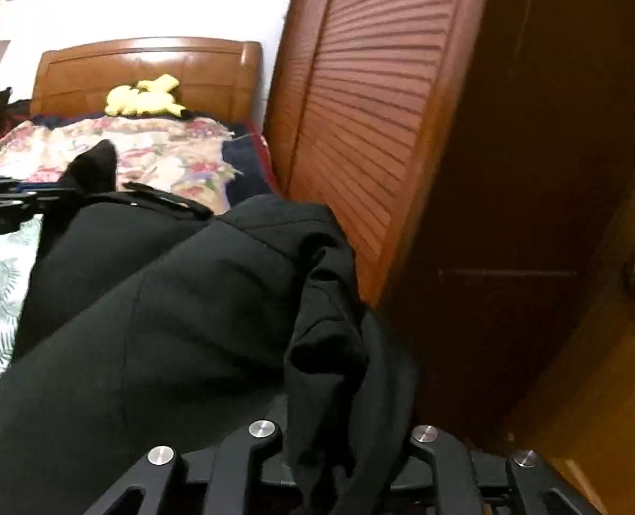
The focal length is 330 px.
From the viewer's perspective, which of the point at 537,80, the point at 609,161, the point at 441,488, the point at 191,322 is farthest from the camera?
the point at 609,161

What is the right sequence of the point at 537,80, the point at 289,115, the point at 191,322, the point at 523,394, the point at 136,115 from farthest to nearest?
1. the point at 136,115
2. the point at 289,115
3. the point at 523,394
4. the point at 537,80
5. the point at 191,322

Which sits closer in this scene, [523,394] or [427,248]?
[427,248]

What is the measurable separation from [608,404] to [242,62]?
2259 mm

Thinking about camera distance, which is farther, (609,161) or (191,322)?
(609,161)

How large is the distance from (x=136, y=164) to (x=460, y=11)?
1.070 meters

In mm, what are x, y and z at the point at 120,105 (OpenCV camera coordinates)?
(-1053, -816, 1398)

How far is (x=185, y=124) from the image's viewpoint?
1534 mm

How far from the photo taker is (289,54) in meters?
1.373

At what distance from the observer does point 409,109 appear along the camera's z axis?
0.430m

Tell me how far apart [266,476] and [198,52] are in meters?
2.115

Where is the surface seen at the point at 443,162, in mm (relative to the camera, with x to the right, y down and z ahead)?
(146, -114, 360)

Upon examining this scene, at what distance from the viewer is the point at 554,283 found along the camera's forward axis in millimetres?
575

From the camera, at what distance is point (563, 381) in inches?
24.97

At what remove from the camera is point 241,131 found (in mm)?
1551

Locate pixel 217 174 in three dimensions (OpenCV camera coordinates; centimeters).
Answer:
(-26.4, -22.0, 82.8)

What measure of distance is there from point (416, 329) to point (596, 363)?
520 mm

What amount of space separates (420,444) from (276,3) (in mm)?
2261

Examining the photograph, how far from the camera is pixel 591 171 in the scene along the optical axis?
43.7 cm

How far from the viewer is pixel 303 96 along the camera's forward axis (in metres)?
0.946

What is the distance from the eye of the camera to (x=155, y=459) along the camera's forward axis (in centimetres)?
6.4

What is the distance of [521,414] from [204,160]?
1230mm
